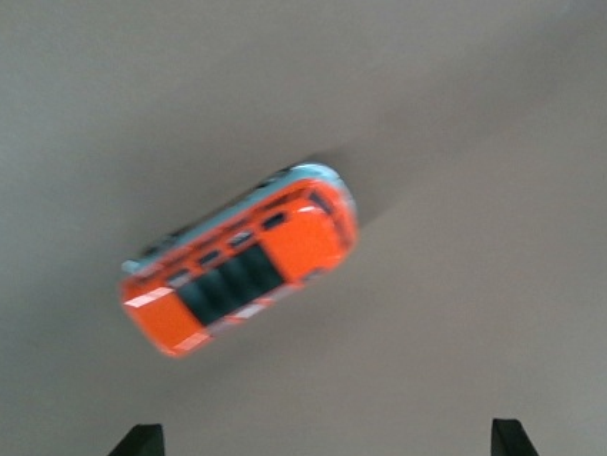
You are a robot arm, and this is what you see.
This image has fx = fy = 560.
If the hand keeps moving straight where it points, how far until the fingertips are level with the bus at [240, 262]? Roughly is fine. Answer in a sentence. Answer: Only counting the approach direction, the bus at [240, 262] is forward of the fingertip plane by 9 cm.
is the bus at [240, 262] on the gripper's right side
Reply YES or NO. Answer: NO
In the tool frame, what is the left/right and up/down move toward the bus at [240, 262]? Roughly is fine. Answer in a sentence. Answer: Move the gripper 5 cm to the left and 4 cm up.
